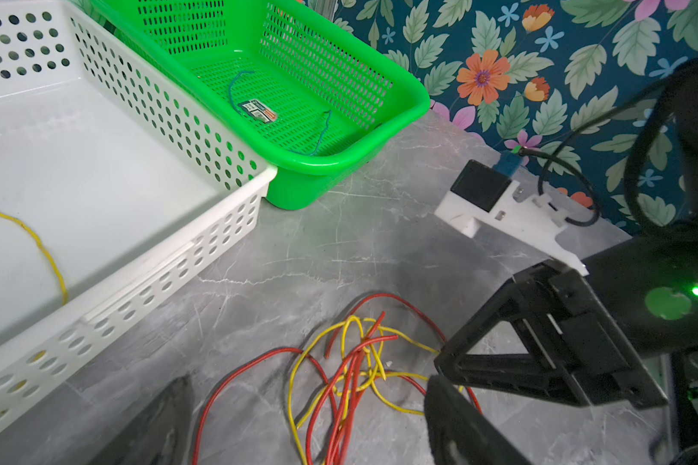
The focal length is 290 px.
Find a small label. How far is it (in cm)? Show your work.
Pixel: (255, 108)
Edges: (245, 101), (275, 121)
Apparent size = √((275 - 245)² + (121 - 101)²) = 36 px
Physical size ≈ 5.6 cm
Distance = focal length × physical size / apparent size = 290 × 5.6 / 36 = 45.1 cm
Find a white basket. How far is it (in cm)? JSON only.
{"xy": [52, 129], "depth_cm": 31.3}
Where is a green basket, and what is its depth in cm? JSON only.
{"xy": [209, 25], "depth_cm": 45.5}
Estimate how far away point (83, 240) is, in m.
0.25
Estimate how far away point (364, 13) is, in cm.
63.1
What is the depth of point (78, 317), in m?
0.15
